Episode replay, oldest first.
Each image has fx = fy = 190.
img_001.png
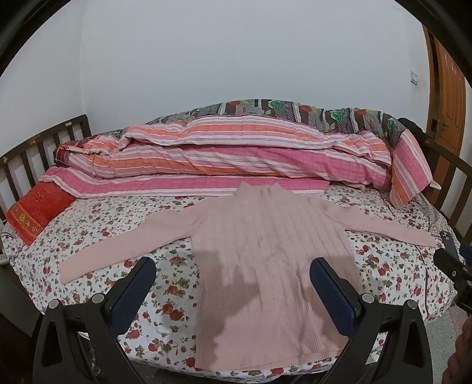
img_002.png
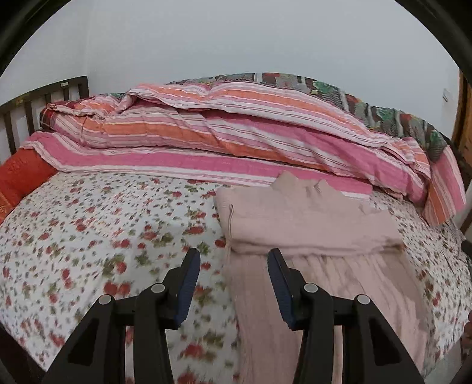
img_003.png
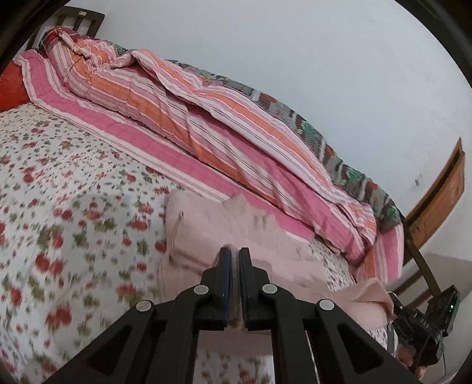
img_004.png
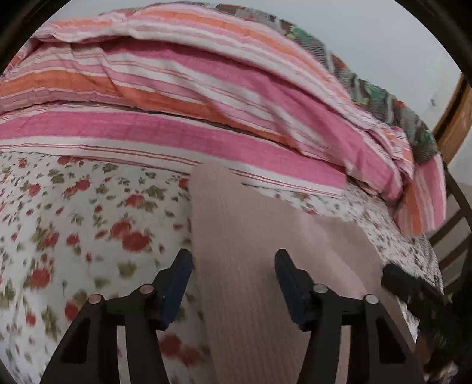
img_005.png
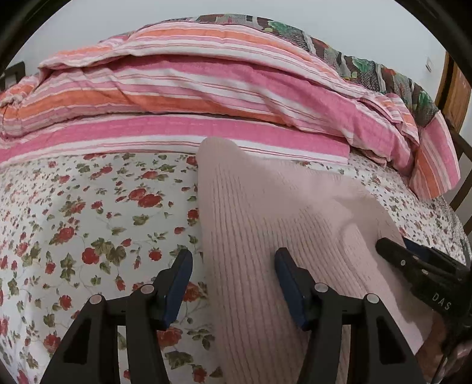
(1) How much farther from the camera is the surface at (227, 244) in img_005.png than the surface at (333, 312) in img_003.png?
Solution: 6.3 centimetres
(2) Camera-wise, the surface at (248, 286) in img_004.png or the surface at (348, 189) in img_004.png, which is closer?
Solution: the surface at (248, 286) in img_004.png
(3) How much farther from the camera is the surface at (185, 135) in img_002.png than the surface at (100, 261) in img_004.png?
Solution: 34.1 centimetres
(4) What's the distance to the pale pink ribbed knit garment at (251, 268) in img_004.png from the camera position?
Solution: approx. 12.6 centimetres
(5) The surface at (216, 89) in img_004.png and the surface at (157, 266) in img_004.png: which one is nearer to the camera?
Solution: the surface at (157, 266) in img_004.png
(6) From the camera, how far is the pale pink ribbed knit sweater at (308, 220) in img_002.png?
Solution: approx. 30.6 centimetres
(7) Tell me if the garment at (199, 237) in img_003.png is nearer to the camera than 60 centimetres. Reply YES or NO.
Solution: YES
